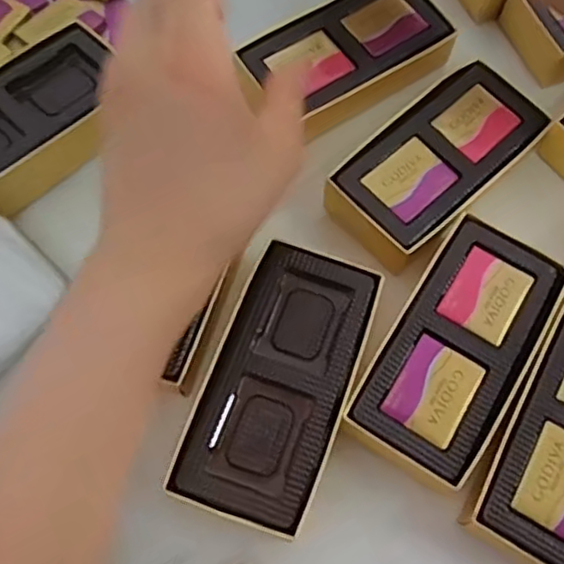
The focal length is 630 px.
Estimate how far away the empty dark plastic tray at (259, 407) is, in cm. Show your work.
Endpoints: (323, 254), (226, 517)
Actual span ≈ 12.3 cm
Span in the image = √((323 - 226)² + (517 - 254)²) = 280 px
Depth = focal length × actual span / span in the image = 630 × 12.3 / 280 = 27.7 cm
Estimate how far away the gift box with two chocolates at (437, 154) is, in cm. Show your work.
Endpoints: (352, 235), (511, 85)
Actual span ≈ 11.4 cm
Span in the image = √((511 - 352)² + (235 - 85)²) = 219 px
Depth = focal length × actual span / span in the image = 630 × 11.4 / 219 = 32.8 cm
